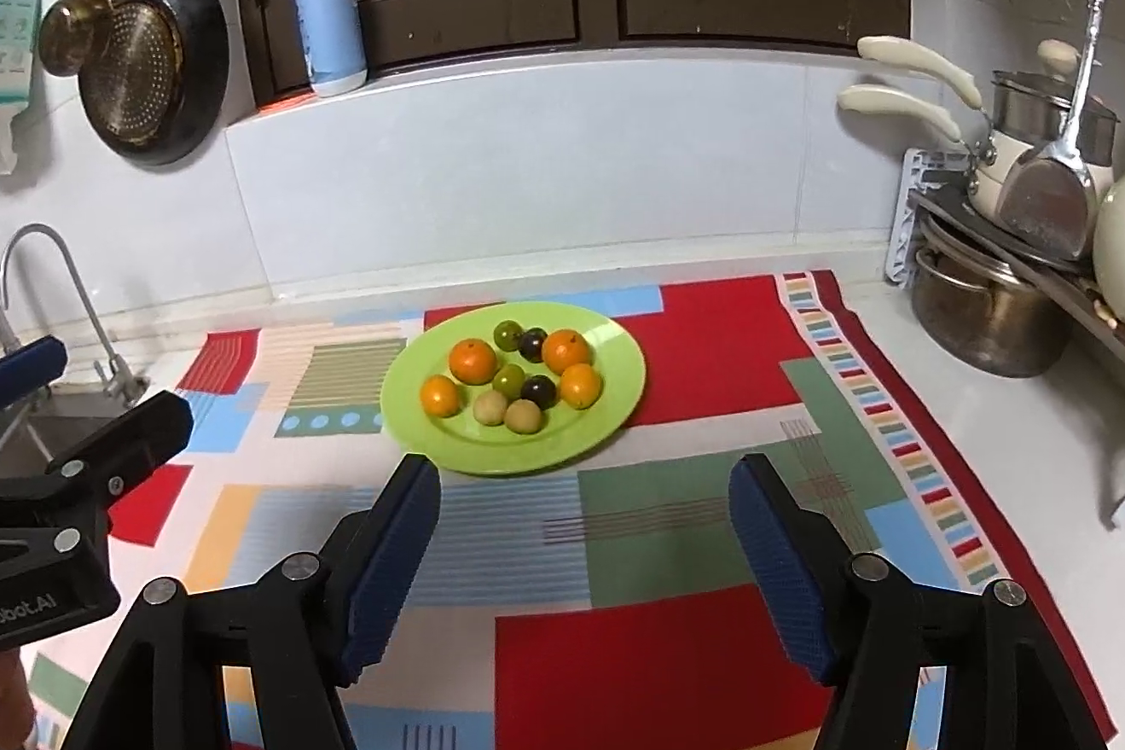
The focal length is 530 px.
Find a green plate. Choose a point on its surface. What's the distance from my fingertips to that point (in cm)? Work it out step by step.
Where the fingertips would meet: at (589, 464), depth ≈ 12.9 cm
Green plate: at (470, 446), depth ≈ 36.5 cm
Ahead = object depth − fingertip depth = 36.5 − 12.9 = 23.6 cm
Right of the fingertips ≈ -8.3 cm
Down from the fingertips ≈ 5.5 cm
Distance = √(ahead² + right² + down²) = √(23.6² + (-8.3)² + 5.5²) = 25.6 cm
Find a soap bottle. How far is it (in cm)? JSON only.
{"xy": [327, 7], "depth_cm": 37.4}
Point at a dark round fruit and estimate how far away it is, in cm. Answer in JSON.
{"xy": [541, 388], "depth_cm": 39.5}
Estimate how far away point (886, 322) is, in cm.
47.8
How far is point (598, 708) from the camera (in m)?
0.212
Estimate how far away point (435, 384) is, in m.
0.397
